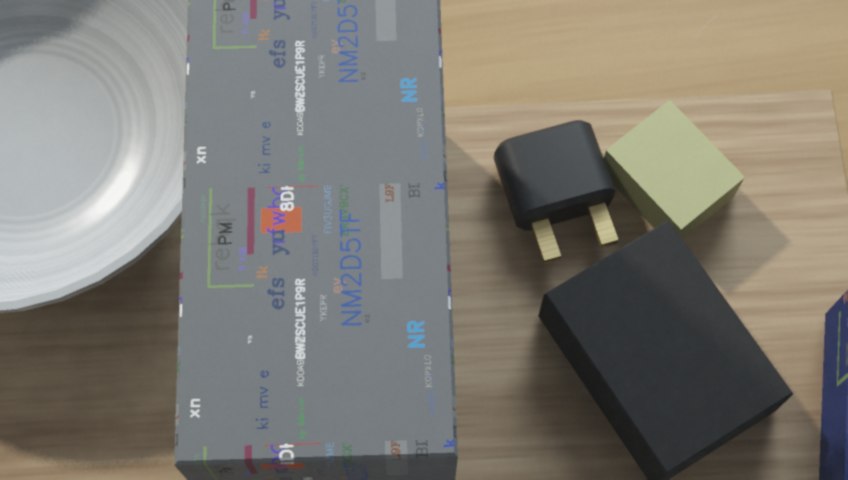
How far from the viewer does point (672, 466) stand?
0.472 m

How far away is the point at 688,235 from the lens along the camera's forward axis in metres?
0.530

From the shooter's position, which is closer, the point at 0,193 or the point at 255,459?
the point at 255,459

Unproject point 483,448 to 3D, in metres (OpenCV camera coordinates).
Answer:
(0.021, 0.074, 0.503)

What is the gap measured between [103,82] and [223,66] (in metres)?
0.235

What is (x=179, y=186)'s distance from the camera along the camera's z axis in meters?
0.513

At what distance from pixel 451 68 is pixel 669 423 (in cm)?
16.7

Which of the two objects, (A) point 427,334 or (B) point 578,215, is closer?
(A) point 427,334

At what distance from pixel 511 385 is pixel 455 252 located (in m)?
0.055

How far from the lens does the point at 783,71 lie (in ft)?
1.817

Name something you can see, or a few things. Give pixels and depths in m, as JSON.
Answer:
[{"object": "block", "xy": [671, 171], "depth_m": 0.517}, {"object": "charger", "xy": [556, 182], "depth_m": 0.516}]

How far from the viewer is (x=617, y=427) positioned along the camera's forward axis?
1.634ft

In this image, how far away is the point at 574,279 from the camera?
49.4cm

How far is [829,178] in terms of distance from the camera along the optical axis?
0.538 m

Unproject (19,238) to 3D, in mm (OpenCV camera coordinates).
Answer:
(-150, -1, 525)

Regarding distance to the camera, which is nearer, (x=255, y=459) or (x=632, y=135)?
(x=255, y=459)

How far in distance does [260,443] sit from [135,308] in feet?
0.775

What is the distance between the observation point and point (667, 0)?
56.4cm
